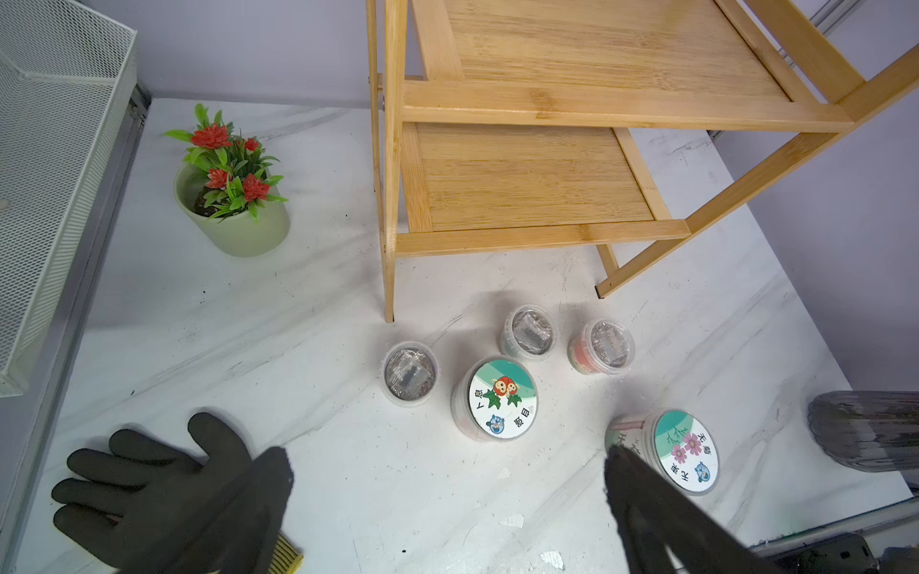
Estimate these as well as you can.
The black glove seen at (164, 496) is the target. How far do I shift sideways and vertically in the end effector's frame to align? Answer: 0.278 metres left, 0.226 metres down
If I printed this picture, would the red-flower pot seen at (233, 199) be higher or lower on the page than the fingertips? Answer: higher
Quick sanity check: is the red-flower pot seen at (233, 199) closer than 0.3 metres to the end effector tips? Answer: nope
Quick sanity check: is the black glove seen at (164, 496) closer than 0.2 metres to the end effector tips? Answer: nope
